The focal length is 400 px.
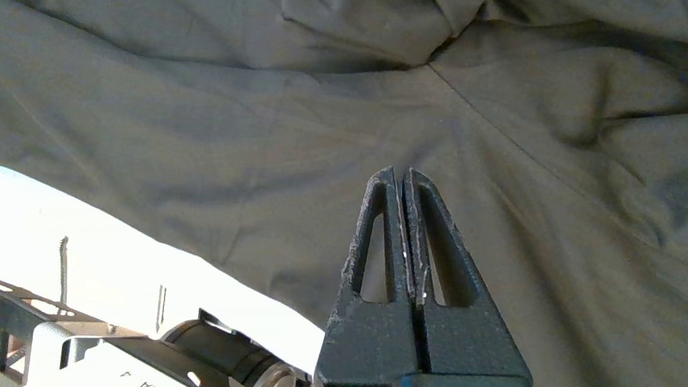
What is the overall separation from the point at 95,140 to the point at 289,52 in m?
0.178

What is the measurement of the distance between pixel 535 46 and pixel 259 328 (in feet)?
0.824

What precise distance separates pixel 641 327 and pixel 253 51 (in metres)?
0.237

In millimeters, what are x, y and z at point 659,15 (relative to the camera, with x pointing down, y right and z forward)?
(-73, 129, 156)

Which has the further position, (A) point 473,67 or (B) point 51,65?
(B) point 51,65

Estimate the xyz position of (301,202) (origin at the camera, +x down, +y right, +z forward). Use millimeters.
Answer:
(5, -23, 224)

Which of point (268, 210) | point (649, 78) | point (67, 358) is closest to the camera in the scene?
point (649, 78)

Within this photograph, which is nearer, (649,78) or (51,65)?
(649,78)

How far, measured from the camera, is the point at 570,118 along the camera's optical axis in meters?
0.166

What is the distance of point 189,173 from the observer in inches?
10.14

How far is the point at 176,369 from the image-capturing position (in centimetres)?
47.9

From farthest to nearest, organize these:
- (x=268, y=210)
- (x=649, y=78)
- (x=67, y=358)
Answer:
(x=67, y=358) > (x=268, y=210) > (x=649, y=78)

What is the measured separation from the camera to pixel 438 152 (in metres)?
0.189

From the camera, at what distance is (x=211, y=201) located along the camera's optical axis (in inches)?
9.96

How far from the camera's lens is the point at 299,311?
246mm

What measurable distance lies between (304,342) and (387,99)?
0.579ft

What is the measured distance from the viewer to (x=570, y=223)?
0.551ft

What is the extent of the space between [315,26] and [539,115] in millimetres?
119

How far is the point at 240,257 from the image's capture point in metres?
0.259

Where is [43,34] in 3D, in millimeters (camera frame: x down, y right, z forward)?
(-120, -227, 314)

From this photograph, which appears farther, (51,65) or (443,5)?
(51,65)

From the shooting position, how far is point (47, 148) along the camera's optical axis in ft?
1.110

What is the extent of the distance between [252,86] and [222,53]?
0.113 feet
